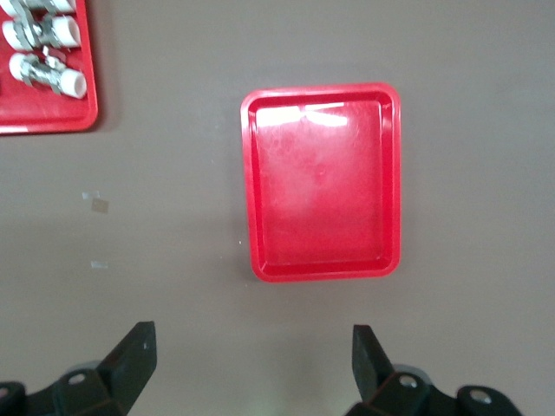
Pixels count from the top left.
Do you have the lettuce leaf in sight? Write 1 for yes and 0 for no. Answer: 0
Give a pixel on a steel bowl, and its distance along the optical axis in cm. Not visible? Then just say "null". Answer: null
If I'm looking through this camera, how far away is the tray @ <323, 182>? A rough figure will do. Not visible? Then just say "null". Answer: It's 60 cm away.
